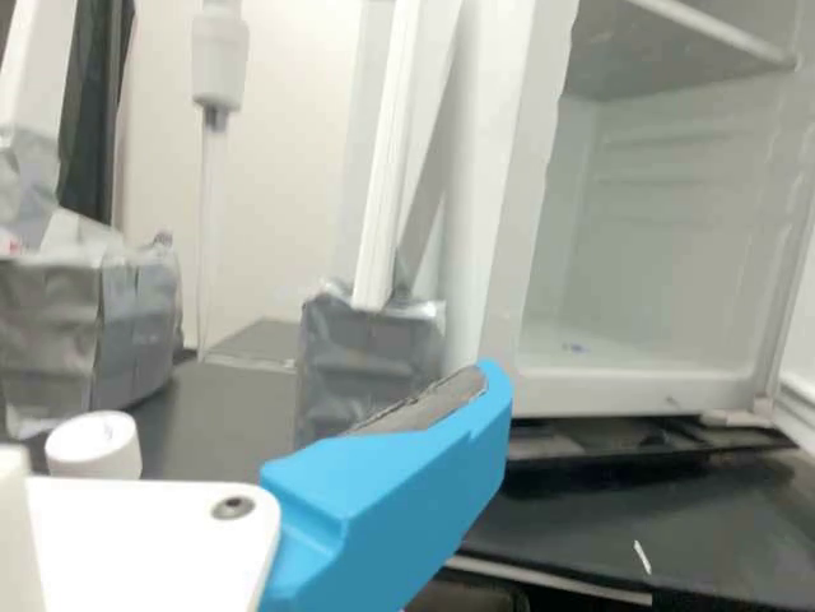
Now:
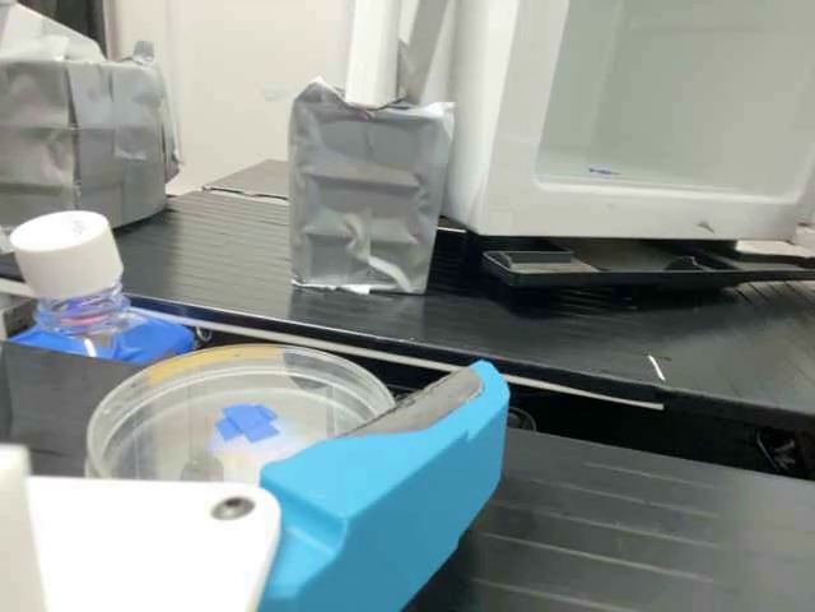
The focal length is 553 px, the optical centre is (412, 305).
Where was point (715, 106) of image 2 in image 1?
[667, 288]
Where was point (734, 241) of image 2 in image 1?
[698, 415]
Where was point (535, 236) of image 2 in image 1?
[519, 415]
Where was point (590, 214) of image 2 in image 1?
[567, 395]
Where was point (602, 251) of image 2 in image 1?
[583, 430]
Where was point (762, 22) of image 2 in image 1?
[700, 221]
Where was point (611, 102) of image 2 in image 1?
[577, 277]
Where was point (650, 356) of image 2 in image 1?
[635, 544]
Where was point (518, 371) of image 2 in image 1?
[513, 561]
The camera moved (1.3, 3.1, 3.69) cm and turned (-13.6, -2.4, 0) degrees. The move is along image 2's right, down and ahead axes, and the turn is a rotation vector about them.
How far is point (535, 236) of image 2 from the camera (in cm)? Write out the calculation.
In image 1: (519, 415)
Lens distortion: small
Corrected for the turn = (519, 415) rotated by (13.6, 2.4, 0) degrees = (541, 283)
Parallax in y = 283 - 236 = 47 px
Pixels from centre = 283 - 305 = -22 px
Depth = (focal length · move down - pixels from centre · move ahead) / parallax = (553 · 3.1 - (-22) · 3.69) / 47 = (1714.3 - (-81.18)) / 47 = 1795.48 / 47 = 38.2 cm
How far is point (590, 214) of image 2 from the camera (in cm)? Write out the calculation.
In image 1: (567, 395)
Lens distortion: small
Corrected for the turn = (567, 395) rotated by (13.6, 2.4, 0) degrees = (591, 263)
Parallax in y = 263 - 214 = 49 px
Pixels from centre = 263 - 305 = -42 px
Depth = (focal length · move down - pixels from centre · move ahead) / parallax = (553 · 3.1 - (-42) · 3.69) / 49 = (1714.3 - (-154.98)) / 49 = 1869.28 / 49 = 38.1 cm
